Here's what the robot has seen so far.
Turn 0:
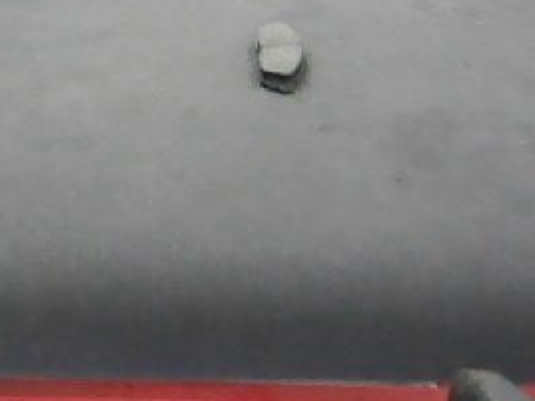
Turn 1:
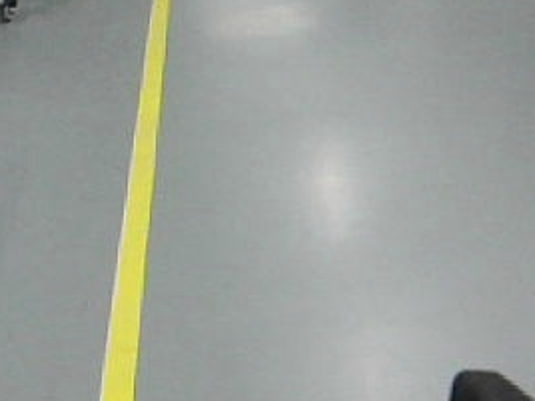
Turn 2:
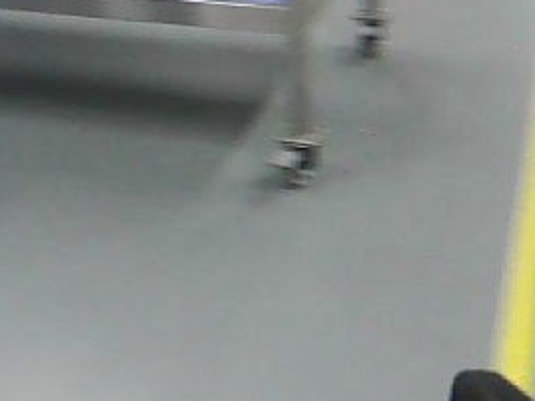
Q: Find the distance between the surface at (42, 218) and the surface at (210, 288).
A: 17.3 inches or so.
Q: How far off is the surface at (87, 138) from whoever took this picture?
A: Its depth is about 93.1 inches.
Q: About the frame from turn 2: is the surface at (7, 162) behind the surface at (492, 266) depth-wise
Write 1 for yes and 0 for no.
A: 1
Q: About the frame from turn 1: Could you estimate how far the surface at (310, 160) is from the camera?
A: Estimated at 88.1 inches.
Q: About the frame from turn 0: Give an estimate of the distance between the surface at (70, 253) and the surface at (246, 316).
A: Best guess: 4.3 inches.
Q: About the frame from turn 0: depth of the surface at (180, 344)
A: 21.4 inches from the camera.
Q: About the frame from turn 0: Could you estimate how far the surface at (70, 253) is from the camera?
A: Approximately 22.2 inches.
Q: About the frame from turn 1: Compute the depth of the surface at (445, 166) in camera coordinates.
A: Roughly 86.3 inches.
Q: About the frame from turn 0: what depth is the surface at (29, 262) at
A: Looks like 22.1 inches.
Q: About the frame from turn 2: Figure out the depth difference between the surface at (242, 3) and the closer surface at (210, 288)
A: 18.6 inches more distance.
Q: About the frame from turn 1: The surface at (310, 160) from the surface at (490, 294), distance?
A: It comes to 23.4 inches.
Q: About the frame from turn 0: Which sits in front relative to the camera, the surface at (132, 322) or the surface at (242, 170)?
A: The surface at (132, 322) is closer.
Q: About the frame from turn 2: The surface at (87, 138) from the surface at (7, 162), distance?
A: It comes to 8.3 inches.
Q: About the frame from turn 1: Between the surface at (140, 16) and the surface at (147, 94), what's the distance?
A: About 22.8 inches.
